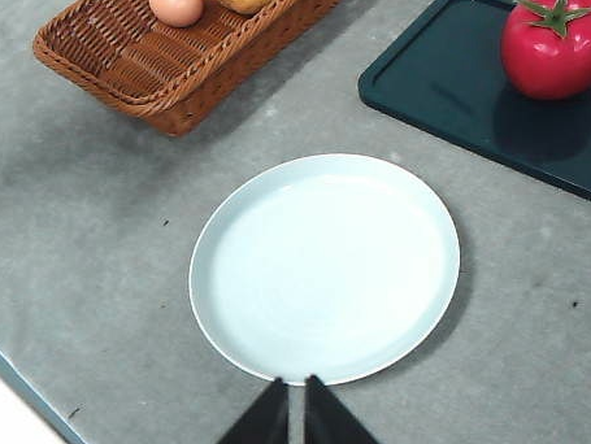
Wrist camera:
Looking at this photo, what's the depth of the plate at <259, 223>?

44.3 cm

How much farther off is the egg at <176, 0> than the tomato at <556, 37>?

17.0 cm

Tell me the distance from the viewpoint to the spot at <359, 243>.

41.4 cm

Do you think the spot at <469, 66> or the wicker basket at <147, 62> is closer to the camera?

The spot at <469, 66>

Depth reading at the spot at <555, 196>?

40.8 cm

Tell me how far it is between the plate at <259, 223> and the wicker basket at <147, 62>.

24.8 cm

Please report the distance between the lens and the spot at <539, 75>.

41.9 cm

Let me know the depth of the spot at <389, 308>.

37.9 cm

